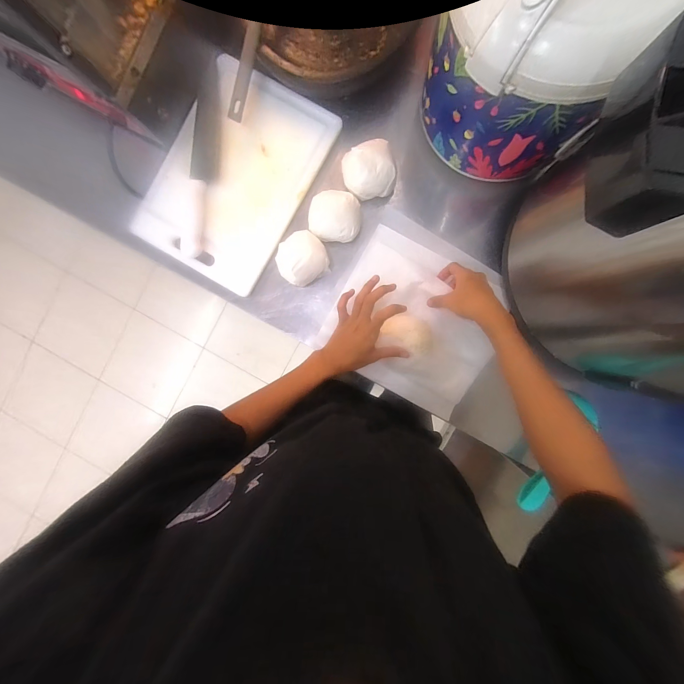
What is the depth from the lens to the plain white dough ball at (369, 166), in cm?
48.4
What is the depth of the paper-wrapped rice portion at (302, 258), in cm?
49.3
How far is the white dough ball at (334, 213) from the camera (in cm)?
49.0
